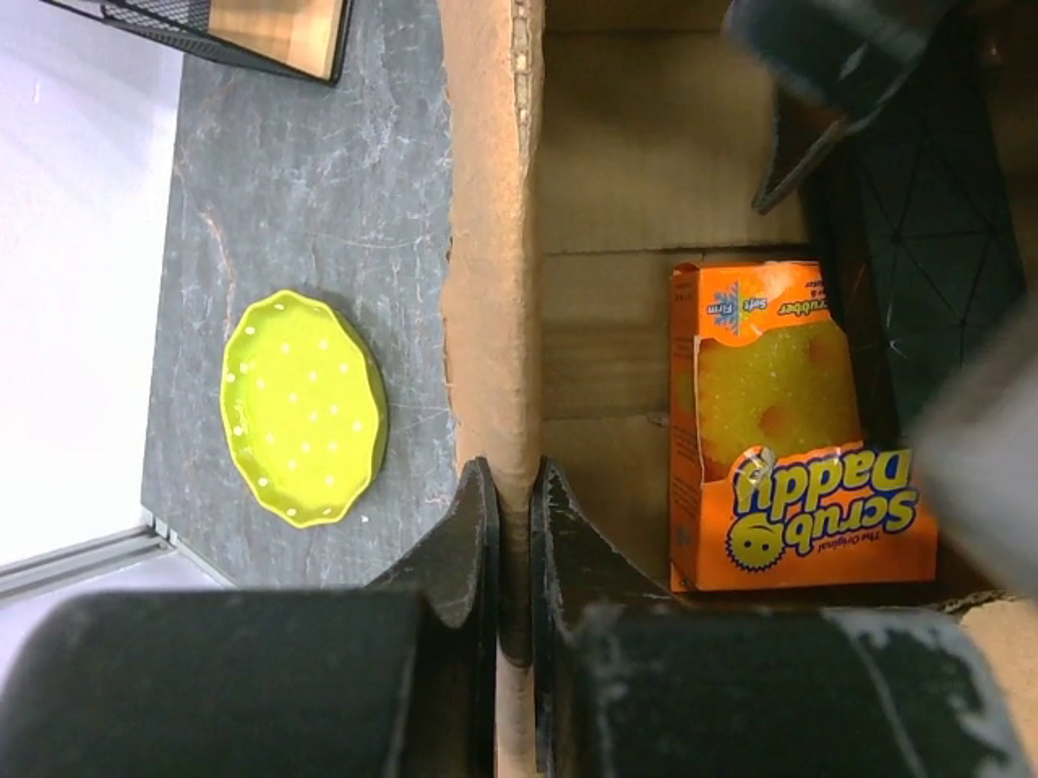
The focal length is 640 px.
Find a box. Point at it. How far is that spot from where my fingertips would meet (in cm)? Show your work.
Where the fingertips would meet: at (521, 471), depth ≈ 14.9 cm
Box: at (784, 501), depth ≈ 26.3 cm
Forward = object depth − fingertip depth = 26.3 − 14.9 = 11.4 cm
Right of the fingertips ≈ 10.8 cm
Down from the fingertips ≈ 2.7 cm
Distance = √(forward² + right² + down²) = √(11.4² + 10.8² + 2.7²) = 15.9 cm
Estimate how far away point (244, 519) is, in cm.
61.9
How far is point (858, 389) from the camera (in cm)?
25.2
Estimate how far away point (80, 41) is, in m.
0.54
